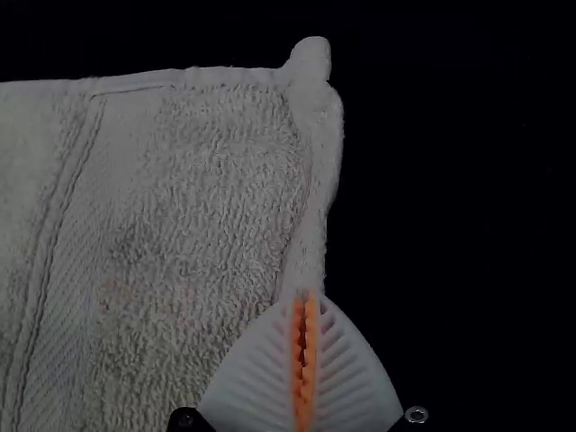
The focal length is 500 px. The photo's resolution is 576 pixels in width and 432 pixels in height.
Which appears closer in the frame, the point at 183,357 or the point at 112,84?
the point at 183,357

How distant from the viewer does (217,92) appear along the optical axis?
14.6 cm

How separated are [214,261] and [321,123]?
0.155 ft

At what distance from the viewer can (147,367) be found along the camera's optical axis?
0.380ft

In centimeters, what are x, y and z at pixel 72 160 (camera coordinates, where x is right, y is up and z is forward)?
(-7.0, 2.0, 14.1)

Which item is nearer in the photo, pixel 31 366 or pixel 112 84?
pixel 31 366

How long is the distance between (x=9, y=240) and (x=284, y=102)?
96 millimetres

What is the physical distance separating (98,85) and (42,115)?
2.4cm

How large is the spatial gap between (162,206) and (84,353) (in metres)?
0.05

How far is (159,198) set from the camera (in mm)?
132

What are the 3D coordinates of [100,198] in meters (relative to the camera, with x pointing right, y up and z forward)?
(-0.056, 0.008, 0.135)

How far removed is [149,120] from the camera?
146mm

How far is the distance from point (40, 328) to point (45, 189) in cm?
4.4

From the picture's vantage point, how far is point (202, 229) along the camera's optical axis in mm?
129

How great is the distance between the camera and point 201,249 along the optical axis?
12.7 cm

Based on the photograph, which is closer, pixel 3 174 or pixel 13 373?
pixel 13 373

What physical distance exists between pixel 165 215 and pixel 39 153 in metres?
0.06

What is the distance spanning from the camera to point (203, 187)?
0.437 feet

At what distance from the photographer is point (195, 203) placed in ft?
0.43

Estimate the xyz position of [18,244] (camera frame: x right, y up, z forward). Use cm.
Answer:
(-8.5, -0.6, 13.0)

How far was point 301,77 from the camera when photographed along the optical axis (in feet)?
0.47
